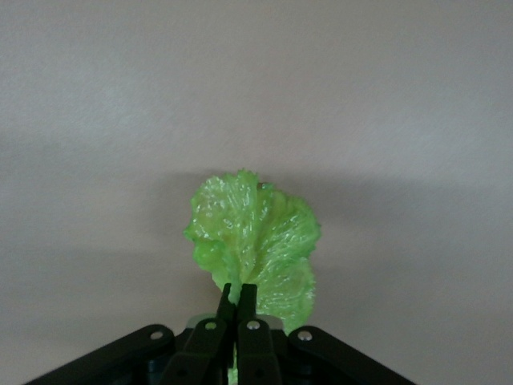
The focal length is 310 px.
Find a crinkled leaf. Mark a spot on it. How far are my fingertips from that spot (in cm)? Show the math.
Where the fingertips would meet: pixel (239, 313), depth: about 16.4 cm
Crinkled leaf: pixel (252, 241), depth: about 15.7 cm
Ahead = object depth - fingertip depth = 15.7 - 16.4 = -0.7 cm
Right of the fingertips: about 0.7 cm
Down from the fingertips: about -4.0 cm
Distance = sqrt(ahead^2 + right^2 + down^2) = sqrt((-0.7)^2 + 0.7^2 + (-4.0)^2) = 4.1 cm
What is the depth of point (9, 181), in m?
0.198
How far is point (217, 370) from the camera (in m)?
0.102
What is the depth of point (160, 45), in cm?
19.4
